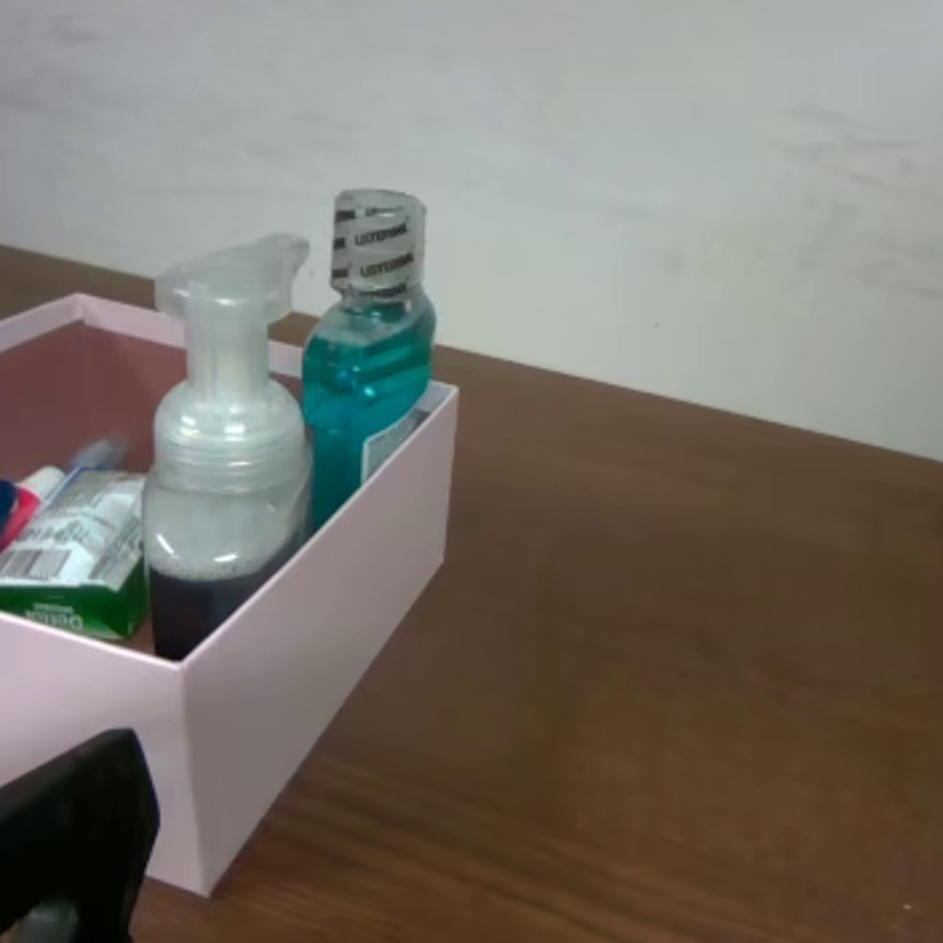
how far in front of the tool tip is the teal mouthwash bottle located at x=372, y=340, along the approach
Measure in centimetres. It's 21.9 centimetres.
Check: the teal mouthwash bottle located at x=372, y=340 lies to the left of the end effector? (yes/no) Yes
